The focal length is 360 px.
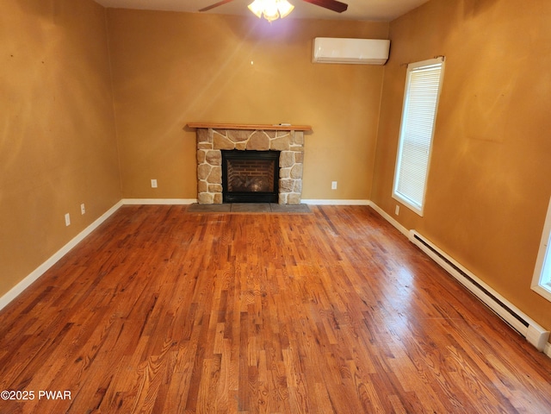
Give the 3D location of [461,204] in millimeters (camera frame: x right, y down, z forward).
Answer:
(1670, -19, 3211)

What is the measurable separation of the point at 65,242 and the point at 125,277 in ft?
3.08

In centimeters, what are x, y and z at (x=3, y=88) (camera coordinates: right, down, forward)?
(-198, -86, 261)

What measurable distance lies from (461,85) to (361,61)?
1.98 m

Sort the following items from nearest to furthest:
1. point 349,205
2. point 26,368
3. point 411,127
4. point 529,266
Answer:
1. point 26,368
2. point 529,266
3. point 411,127
4. point 349,205

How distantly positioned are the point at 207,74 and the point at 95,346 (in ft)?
12.3

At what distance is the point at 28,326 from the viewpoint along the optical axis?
239 cm

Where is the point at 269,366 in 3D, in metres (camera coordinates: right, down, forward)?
(-0.04, 0.94, 2.10)

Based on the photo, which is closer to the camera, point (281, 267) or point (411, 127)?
point (281, 267)

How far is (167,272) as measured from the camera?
127 inches

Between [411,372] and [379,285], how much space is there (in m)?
1.03

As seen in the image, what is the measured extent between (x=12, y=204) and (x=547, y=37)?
3911 millimetres

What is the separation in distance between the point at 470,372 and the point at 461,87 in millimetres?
2359

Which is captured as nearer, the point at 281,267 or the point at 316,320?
the point at 316,320

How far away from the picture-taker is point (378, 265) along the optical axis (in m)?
3.48

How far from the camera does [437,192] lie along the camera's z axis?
11.9 ft

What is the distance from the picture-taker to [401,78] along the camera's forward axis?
14.7ft

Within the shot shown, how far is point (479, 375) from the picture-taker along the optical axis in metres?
2.07

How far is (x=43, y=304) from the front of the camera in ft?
8.71

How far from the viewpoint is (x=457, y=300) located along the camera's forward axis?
113 inches

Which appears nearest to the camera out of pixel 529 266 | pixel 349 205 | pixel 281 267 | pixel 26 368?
pixel 26 368

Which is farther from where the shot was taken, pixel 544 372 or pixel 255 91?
pixel 255 91

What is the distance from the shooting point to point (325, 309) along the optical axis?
2711 millimetres
